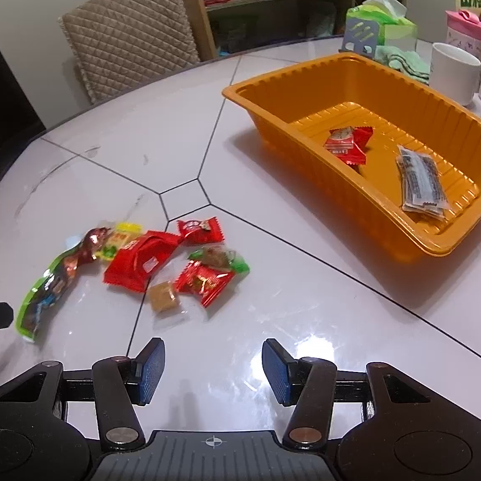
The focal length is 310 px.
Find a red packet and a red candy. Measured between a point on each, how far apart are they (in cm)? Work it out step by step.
Red packet: pixel (141, 257), depth ≈ 25.7 cm
Red candy: pixel (196, 232), depth ≈ 26.5 cm
Gap across the image ≈ 5.1 cm
Depth gap = 26.5 - 25.7 = 0.8 cm
Total distance = √(gap across the image² + depth gap²) = √(5.1² + 0.8²) = 5.2 cm
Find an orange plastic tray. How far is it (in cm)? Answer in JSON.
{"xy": [293, 104], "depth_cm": 33.5}
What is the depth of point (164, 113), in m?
0.433
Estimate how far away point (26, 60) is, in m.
0.924
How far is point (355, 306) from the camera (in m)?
0.221
